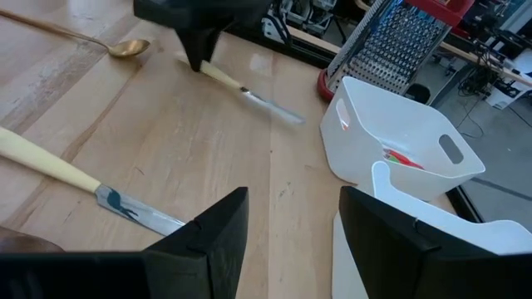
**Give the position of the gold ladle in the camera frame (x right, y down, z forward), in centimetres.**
(-18.5, -14.0, 36.3)

